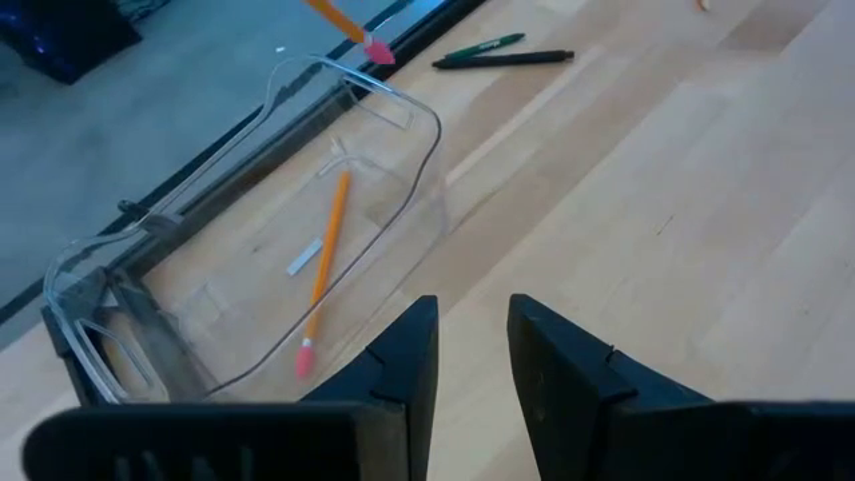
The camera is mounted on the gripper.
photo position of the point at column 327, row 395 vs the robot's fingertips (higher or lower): lower
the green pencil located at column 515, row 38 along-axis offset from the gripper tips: 42 cm
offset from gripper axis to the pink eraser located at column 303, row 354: 11 cm to the left, 14 cm down
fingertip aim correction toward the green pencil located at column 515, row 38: 8 cm to the right, 11 cm up
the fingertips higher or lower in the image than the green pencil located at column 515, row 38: lower
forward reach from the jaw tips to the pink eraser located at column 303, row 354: 19 cm
